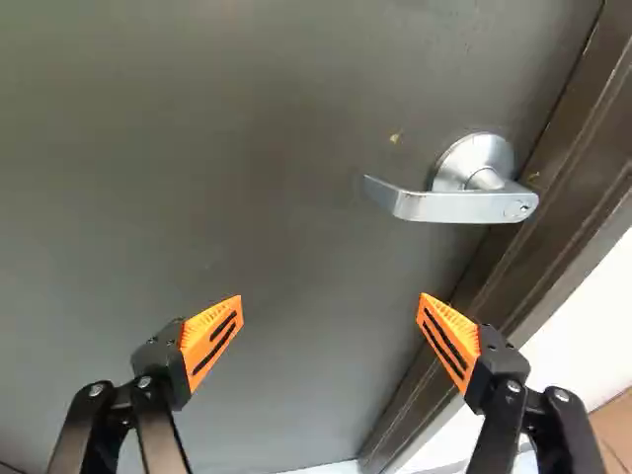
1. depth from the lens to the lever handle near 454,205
approximately 18.3 cm
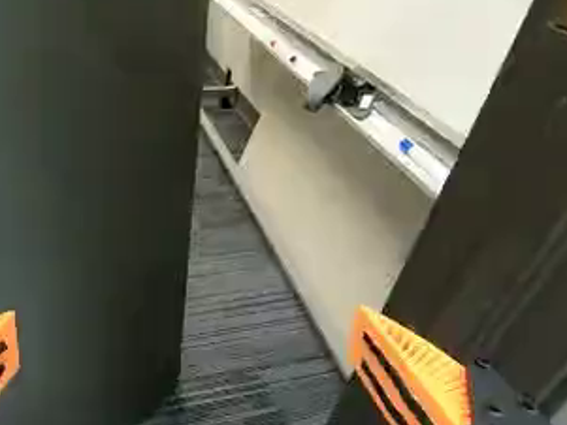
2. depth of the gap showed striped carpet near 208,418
approximately 105.2 cm
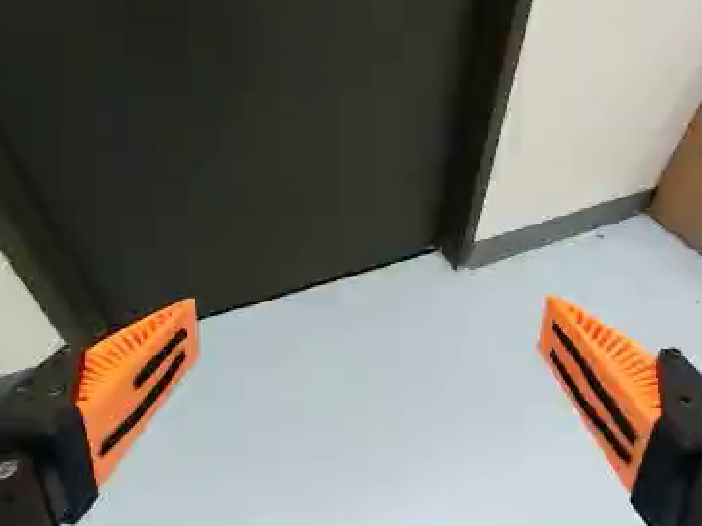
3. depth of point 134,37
approximately 70.6 cm
